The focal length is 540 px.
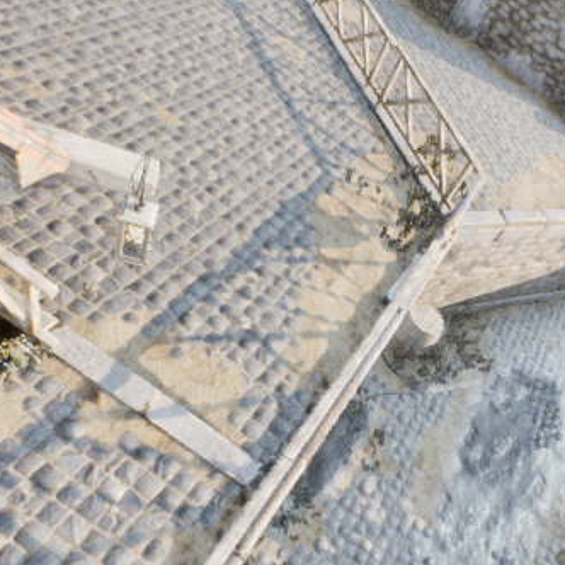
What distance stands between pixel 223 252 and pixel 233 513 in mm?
3835

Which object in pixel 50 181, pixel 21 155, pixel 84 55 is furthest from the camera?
pixel 84 55

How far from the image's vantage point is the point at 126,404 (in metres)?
6.28

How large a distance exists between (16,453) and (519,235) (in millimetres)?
10332

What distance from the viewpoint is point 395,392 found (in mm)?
11783

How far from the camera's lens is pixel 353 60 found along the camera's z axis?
1330 cm

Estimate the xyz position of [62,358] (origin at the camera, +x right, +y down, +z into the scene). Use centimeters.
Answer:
(-239, 90, 643)

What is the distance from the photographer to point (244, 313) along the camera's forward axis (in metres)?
7.69

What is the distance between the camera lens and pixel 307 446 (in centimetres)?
661

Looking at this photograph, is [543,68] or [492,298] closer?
[492,298]

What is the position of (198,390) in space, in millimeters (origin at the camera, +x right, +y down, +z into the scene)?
(-989, 1347, 6705)

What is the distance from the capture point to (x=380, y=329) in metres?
6.64

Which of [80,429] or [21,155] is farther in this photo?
[80,429]

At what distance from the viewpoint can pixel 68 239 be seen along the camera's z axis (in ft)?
25.0

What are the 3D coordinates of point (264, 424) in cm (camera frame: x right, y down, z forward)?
(-21, 178, 665)

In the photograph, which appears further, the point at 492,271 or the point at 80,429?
the point at 492,271

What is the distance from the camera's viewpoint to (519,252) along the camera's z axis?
1262cm

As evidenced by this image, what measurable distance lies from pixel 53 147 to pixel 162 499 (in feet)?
11.7

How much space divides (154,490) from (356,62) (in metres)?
10.5

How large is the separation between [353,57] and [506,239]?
5.29m

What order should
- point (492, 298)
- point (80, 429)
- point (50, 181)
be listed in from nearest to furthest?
point (50, 181) < point (80, 429) < point (492, 298)

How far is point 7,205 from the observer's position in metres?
7.67

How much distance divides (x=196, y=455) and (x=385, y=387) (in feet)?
21.4
